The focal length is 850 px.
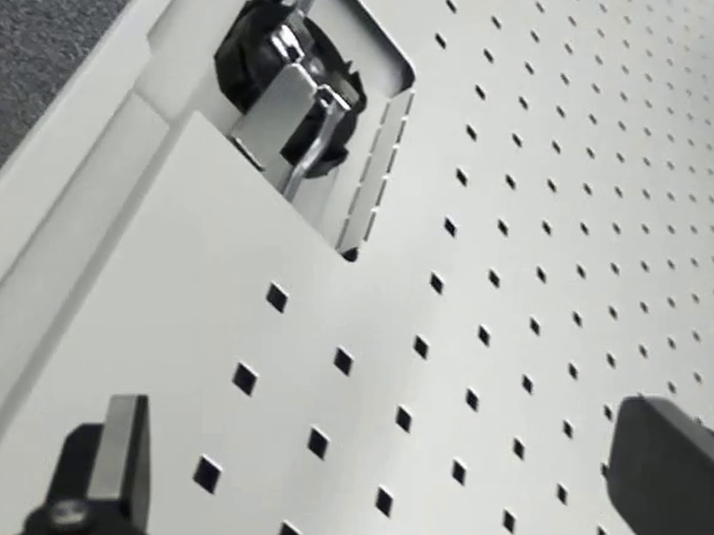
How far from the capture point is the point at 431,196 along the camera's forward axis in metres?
0.43

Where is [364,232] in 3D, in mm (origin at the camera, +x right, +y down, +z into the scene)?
(2, -15, 373)

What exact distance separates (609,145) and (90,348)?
0.49 meters

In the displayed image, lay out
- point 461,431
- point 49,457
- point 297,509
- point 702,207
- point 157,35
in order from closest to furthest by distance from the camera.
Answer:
point 49,457 → point 297,509 → point 157,35 → point 461,431 → point 702,207

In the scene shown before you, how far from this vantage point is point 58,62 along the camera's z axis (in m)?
1.68

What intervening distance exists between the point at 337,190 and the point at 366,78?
8.0 centimetres

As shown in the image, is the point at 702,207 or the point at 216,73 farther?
the point at 702,207

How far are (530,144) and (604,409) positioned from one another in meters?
0.16

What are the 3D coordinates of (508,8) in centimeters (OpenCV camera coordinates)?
(9.4, -16.7, 58.7)

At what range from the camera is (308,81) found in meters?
0.38

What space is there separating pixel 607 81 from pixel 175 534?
0.55 metres

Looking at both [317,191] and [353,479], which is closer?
[353,479]

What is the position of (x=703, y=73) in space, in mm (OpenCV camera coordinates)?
(337, -190, 934)

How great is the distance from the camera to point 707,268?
0.72 m

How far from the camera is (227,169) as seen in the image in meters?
0.32

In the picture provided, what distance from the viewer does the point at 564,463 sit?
0.43 metres

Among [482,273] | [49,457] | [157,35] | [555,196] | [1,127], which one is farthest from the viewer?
[1,127]

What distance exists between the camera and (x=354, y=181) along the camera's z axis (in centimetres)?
40.3

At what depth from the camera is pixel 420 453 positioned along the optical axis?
34.8 centimetres

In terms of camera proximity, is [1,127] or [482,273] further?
[1,127]

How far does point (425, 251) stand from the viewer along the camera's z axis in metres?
0.41

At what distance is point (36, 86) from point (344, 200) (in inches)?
60.67

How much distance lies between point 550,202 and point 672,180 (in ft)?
0.79
